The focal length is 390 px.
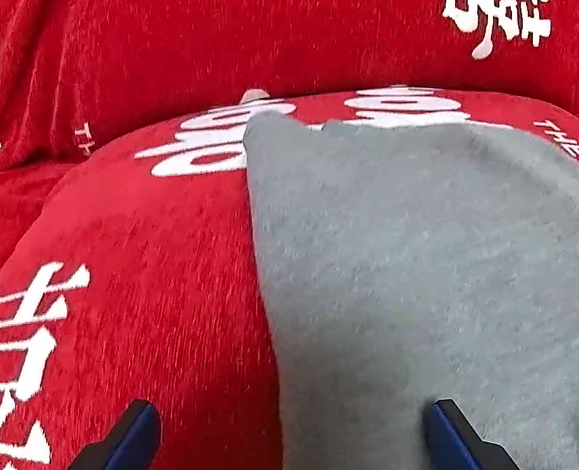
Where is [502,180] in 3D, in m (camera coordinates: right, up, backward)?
(0.114, 0.033, -0.188)

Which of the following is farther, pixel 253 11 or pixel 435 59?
pixel 435 59

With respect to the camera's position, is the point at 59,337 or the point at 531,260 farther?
the point at 59,337

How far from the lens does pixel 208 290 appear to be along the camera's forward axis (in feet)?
0.691

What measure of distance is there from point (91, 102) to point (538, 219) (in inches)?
20.65

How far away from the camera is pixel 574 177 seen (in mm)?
184

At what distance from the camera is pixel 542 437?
0.321ft

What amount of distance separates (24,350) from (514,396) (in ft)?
0.843

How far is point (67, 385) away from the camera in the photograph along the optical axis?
174 mm

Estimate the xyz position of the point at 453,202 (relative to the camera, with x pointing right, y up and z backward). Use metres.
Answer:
(0.078, 0.018, -0.175)

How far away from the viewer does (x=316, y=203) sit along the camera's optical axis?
0.182 metres

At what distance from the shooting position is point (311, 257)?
0.506 feet

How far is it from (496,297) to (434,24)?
1.421ft

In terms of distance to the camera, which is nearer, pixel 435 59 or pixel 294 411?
pixel 294 411

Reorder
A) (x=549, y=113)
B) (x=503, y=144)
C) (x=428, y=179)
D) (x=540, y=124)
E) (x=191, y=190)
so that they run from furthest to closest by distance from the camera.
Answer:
1. (x=549, y=113)
2. (x=540, y=124)
3. (x=191, y=190)
4. (x=503, y=144)
5. (x=428, y=179)

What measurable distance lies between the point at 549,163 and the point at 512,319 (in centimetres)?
13.3

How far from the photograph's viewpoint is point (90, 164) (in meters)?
0.430

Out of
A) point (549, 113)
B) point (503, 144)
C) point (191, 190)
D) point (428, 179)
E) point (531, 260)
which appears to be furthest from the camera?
point (549, 113)

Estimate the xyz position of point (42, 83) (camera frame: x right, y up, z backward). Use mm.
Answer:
(-344, 230, -444)

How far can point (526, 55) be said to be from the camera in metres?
0.447

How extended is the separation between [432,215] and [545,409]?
0.096m

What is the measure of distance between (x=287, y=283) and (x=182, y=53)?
0.402m

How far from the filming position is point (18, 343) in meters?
0.199
